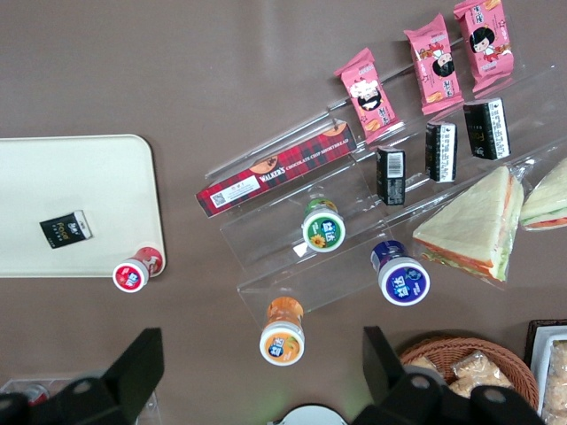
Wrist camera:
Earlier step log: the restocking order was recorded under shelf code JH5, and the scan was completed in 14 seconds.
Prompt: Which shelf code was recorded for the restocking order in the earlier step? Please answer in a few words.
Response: Shelf code JH5

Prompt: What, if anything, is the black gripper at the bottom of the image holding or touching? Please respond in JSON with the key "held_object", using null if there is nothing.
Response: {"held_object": null}

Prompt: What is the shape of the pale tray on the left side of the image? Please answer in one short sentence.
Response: The pale tray appears rectangular with rounded corners.

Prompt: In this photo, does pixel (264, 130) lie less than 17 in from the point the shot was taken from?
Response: nope

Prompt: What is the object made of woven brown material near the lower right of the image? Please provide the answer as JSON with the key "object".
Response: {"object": "wicker basket"}

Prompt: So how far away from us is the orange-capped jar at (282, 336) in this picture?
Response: Around 16.4 in.

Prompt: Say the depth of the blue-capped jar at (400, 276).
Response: The blue-capped jar at (400, 276) sits about 15.2 in away.

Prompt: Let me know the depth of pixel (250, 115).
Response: I'd estimate 22.6 in.

